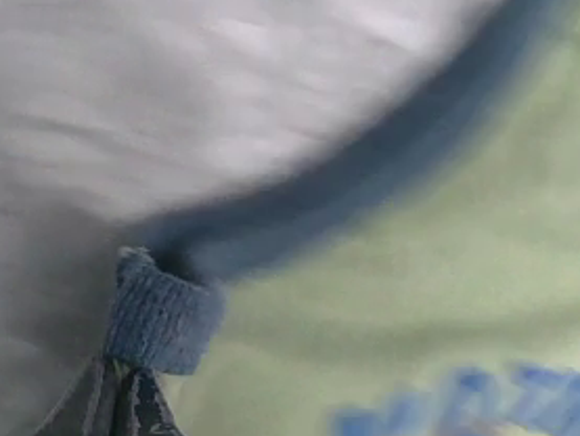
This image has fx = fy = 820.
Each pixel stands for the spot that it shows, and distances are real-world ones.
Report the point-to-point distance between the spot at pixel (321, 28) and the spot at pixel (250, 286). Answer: approx. 6.8 cm
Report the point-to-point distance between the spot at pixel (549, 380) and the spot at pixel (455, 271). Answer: approx. 6.2 cm
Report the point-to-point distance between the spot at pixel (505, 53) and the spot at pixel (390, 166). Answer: approx. 4.6 cm
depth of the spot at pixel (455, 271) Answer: approx. 25.6 cm
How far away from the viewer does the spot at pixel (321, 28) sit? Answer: approx. 21.0 cm
